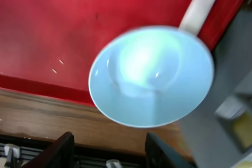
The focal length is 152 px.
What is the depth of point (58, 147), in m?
0.070
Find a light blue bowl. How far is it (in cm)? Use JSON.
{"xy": [152, 76], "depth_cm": 19.3}
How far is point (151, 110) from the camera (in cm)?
19.7
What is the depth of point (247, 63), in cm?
13.6
